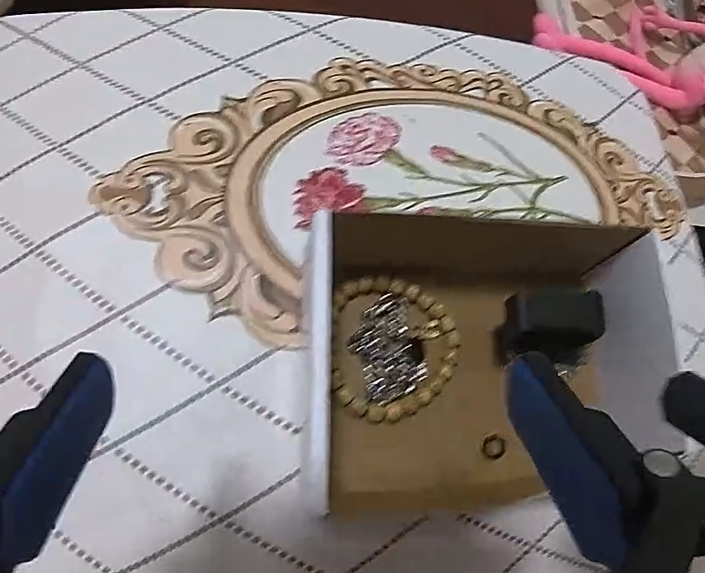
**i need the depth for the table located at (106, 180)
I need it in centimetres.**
26.1 centimetres

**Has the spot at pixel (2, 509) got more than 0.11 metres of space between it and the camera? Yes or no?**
No

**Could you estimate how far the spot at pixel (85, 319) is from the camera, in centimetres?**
23.5 centimetres

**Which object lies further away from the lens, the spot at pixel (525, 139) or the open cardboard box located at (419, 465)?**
The spot at pixel (525, 139)

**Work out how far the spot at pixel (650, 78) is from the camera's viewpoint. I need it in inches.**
27.7 inches

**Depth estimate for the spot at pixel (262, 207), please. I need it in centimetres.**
27.4 centimetres

